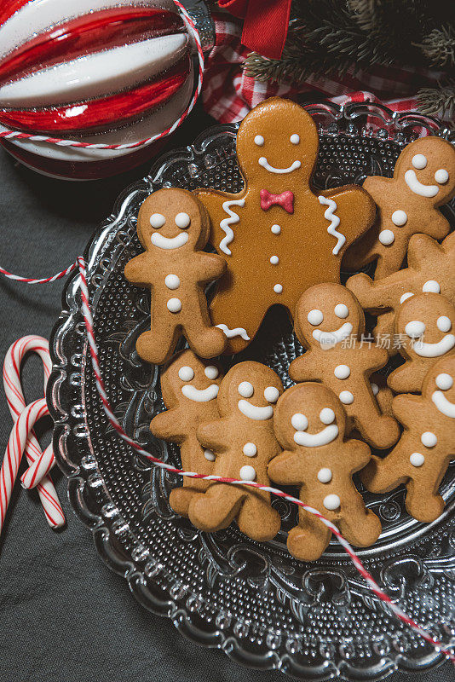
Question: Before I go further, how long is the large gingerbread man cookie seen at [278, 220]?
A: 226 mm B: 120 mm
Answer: B

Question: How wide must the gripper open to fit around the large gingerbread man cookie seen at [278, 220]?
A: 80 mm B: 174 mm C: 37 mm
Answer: A

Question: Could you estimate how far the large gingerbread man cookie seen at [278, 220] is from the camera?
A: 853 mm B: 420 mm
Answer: B

